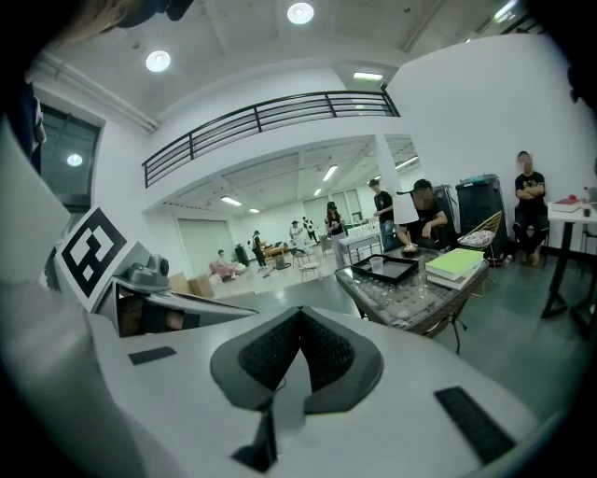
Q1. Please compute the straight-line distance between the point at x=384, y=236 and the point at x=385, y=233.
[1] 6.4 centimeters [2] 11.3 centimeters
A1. [1] 6.4 centimeters

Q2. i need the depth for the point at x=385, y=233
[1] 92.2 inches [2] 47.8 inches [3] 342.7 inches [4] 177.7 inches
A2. [1] 92.2 inches

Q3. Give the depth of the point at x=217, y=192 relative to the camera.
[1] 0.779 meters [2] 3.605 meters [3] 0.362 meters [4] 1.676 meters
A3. [2] 3.605 meters

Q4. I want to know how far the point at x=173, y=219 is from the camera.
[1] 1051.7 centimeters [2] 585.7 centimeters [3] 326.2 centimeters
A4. [3] 326.2 centimeters

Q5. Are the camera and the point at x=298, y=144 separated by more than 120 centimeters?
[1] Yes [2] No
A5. [1] Yes

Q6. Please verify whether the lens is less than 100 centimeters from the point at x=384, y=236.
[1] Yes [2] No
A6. [2] No

